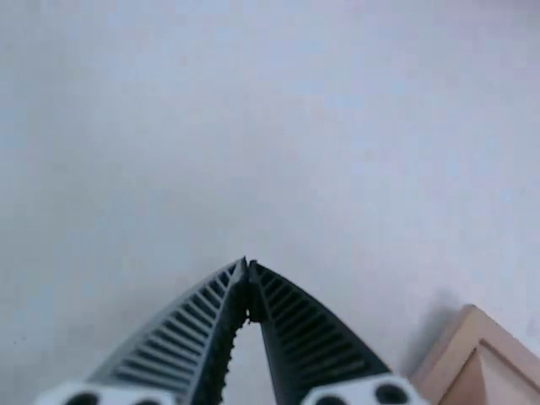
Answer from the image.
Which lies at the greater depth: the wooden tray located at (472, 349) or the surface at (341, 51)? Of the wooden tray located at (472, 349) and the surface at (341, 51), the more remote from the camera is the surface at (341, 51).
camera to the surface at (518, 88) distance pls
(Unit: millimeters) The surface at (518, 88) lies at roughly 195 mm from the camera.
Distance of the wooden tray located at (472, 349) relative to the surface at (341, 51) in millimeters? As the crow flies, the surface at (341, 51) to the wooden tray located at (472, 349) is 154 mm.
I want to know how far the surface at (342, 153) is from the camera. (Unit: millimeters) From where the picture was taken, the surface at (342, 153) is about 184 mm away.
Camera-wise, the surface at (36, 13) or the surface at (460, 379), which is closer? Between the surface at (36, 13) and the surface at (460, 379), the one that comes first in depth is the surface at (460, 379).
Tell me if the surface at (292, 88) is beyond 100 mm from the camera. Yes.
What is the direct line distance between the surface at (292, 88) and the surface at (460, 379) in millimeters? distance from the surface at (292, 88) to the surface at (460, 379) is roughly 152 mm
